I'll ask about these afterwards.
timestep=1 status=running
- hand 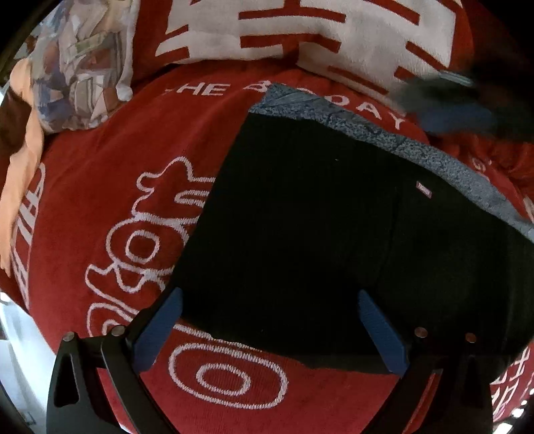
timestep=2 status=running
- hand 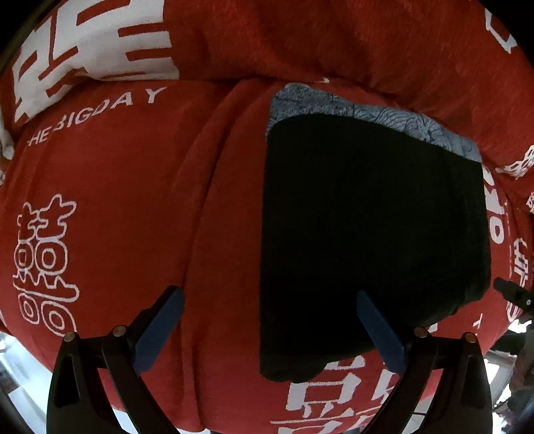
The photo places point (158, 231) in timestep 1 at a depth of 13.0cm.
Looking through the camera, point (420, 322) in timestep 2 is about 10.6cm away.
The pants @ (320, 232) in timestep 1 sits 10.9cm from the camera.
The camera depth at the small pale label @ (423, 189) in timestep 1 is 11.4cm.
